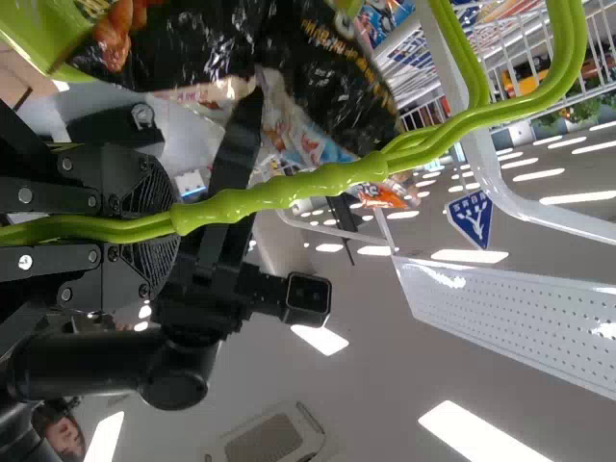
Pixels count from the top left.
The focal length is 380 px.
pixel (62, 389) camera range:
40 cm
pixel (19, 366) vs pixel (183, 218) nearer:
pixel (183, 218)
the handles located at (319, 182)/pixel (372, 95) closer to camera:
the handles located at (319, 182)
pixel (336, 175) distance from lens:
14 cm
